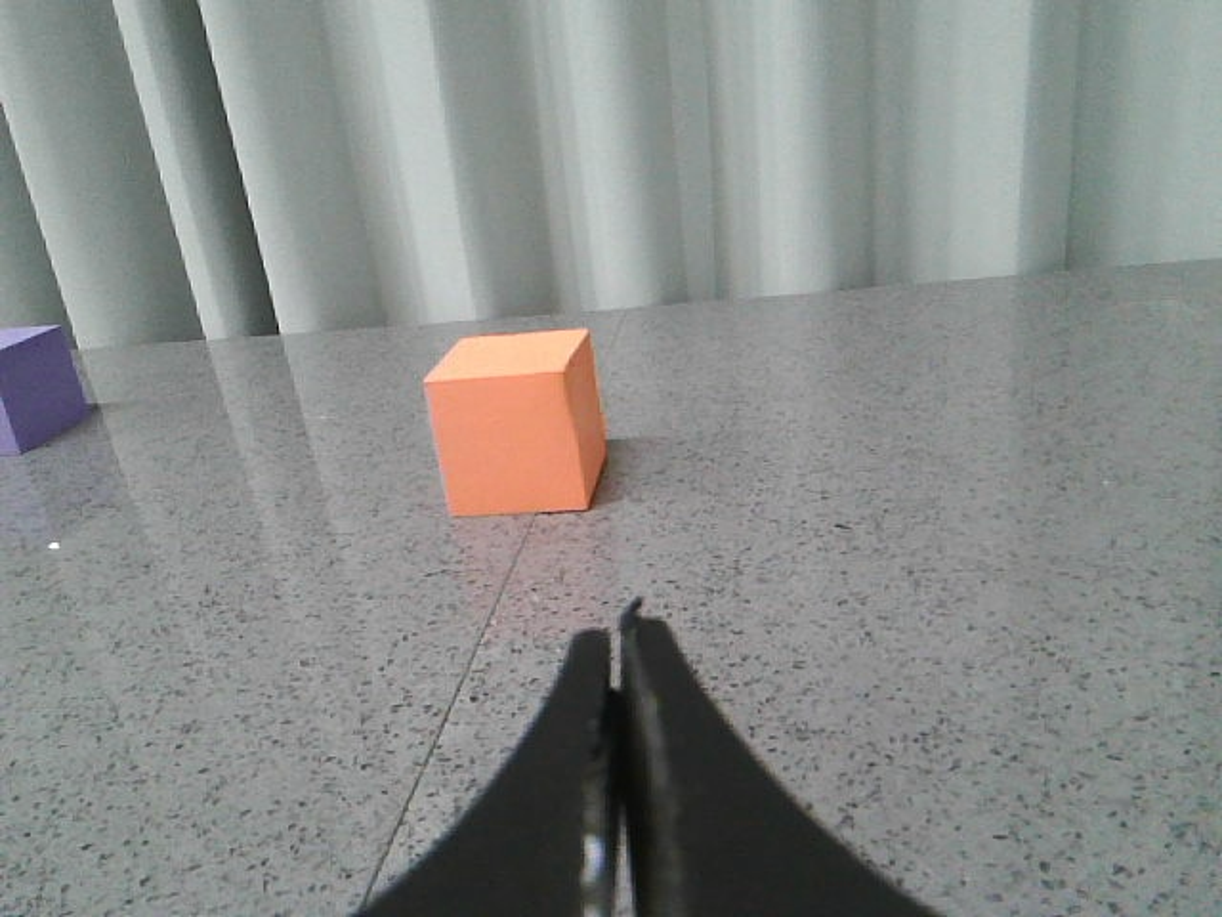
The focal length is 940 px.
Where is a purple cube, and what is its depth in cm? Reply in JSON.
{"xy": [35, 388], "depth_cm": 54.7}
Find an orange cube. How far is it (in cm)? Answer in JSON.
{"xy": [512, 423], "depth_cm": 38.3}
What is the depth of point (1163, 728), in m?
0.241
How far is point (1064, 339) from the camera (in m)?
0.528
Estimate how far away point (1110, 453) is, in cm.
38.8
